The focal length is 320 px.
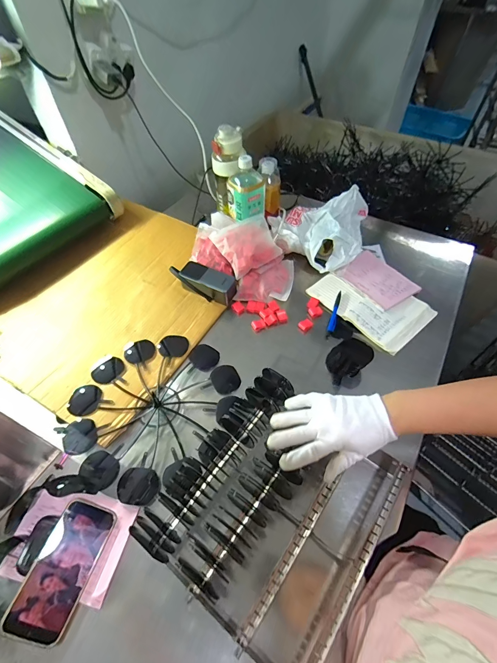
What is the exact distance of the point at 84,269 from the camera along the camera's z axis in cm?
80.1

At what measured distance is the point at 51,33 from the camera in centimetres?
71.8

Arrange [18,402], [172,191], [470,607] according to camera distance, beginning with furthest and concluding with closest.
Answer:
[172,191] > [18,402] > [470,607]

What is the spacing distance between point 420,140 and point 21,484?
1.77 metres

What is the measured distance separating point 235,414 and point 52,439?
344 millimetres

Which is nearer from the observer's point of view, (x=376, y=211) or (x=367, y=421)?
(x=367, y=421)

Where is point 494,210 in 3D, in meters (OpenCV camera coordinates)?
(1.018, -0.502, 1.328)

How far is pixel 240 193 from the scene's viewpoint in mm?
759

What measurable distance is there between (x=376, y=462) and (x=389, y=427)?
0.458ft

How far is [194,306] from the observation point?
0.75m

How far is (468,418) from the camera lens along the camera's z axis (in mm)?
409

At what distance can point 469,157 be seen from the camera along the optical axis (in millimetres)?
1423

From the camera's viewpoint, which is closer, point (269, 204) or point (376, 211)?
point (269, 204)

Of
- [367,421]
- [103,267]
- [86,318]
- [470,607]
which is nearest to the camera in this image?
[470,607]

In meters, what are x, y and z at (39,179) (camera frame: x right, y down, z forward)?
(-0.531, -0.384, 0.815)

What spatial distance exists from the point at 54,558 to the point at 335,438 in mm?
425

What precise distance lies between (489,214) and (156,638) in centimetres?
177.4

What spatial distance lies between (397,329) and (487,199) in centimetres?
96.8

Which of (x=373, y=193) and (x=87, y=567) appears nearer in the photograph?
(x=87, y=567)

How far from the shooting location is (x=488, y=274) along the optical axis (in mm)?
978

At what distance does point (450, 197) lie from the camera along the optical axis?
1368 mm

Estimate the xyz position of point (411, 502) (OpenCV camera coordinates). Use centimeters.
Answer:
(63.3, 66.2, 124.4)

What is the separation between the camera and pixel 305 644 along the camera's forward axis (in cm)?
44.2
